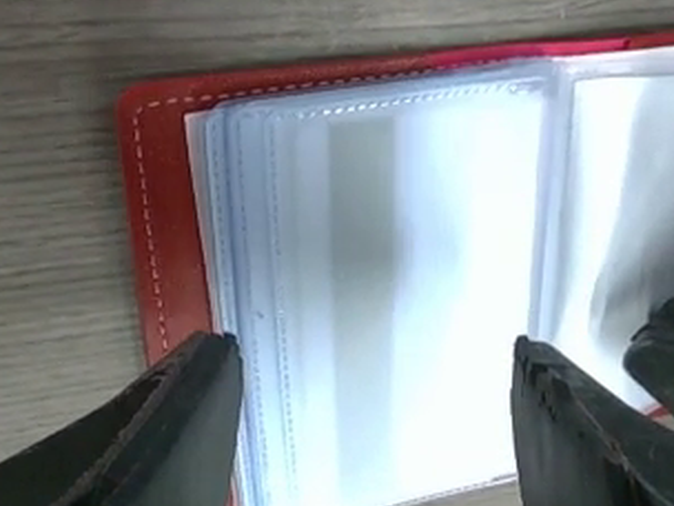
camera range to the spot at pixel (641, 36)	18 cm.
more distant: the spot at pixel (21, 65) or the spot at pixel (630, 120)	The spot at pixel (630, 120).
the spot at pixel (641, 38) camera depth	18 cm.
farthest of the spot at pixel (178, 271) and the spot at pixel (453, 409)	The spot at pixel (453, 409).
